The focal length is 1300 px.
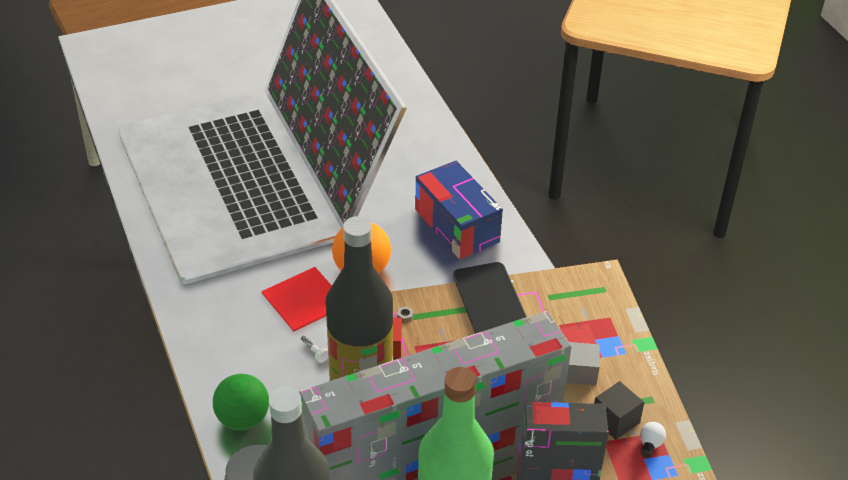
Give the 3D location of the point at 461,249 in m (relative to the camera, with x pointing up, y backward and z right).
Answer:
(-0.013, -1.766, 0.051)

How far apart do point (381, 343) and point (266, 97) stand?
2.182ft

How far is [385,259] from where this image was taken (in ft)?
5.64

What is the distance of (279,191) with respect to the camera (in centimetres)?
185.4

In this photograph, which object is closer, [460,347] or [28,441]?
[460,347]

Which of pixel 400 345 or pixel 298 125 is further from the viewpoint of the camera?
pixel 298 125

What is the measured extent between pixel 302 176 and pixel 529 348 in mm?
602

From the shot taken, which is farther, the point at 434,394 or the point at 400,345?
the point at 400,345

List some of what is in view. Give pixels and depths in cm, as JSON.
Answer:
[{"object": "laptop", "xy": [270, 153], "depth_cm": 191.5}, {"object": "phone", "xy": [488, 296], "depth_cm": 171.7}]

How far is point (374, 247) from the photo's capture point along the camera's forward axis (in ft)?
5.59

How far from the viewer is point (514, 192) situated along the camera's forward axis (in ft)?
9.82

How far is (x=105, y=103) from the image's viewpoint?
6.603 feet

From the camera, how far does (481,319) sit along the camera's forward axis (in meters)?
1.69

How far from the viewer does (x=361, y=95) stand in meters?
1.77

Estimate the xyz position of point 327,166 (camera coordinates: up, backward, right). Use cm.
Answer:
(10.4, -184.2, -13.7)

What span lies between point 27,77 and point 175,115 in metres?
1.46

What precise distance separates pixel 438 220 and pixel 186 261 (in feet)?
1.14

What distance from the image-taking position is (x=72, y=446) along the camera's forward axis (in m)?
2.45
